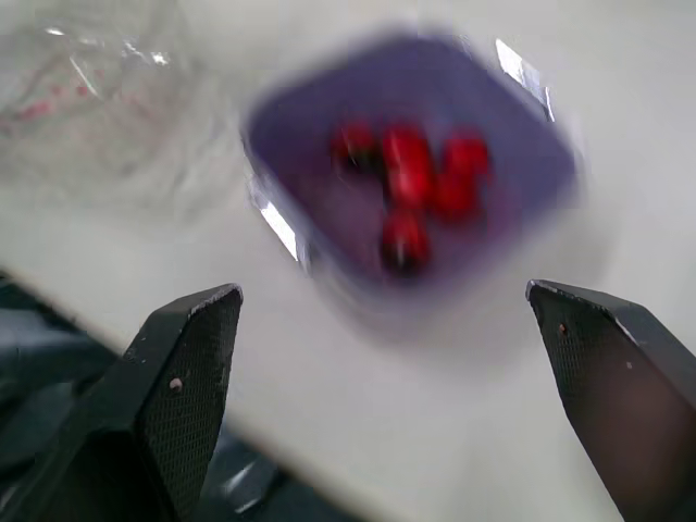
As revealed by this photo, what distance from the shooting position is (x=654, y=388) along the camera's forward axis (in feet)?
0.200

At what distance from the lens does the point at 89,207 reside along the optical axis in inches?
10.57

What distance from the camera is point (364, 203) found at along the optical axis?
25.9 cm

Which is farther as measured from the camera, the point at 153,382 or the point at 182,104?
the point at 182,104

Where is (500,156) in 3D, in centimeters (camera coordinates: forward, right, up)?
(25.7, 9.2, 6.4)

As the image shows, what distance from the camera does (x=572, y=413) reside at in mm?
83

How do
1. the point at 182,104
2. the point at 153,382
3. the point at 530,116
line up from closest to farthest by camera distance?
1. the point at 153,382
2. the point at 530,116
3. the point at 182,104

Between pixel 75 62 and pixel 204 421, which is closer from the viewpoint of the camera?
pixel 204 421

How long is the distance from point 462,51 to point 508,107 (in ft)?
0.134

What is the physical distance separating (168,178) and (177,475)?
0.812ft

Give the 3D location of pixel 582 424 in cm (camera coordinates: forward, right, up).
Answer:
(7.9, 4.4, -3.1)

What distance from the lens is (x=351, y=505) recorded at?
0.675ft

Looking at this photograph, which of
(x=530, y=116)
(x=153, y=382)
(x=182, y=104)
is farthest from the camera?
(x=182, y=104)

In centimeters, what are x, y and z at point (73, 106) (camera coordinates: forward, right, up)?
(29.4, -19.0, 10.8)

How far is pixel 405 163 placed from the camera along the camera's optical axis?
247 mm

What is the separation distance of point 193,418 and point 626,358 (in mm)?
70

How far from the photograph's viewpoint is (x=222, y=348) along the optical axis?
86 mm

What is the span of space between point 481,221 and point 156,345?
21.5 centimetres

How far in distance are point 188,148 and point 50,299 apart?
0.124 m

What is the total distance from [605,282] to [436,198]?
0.104 meters

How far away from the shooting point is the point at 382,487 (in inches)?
8.11

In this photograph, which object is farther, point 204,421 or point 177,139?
point 177,139

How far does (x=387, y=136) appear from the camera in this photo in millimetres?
257
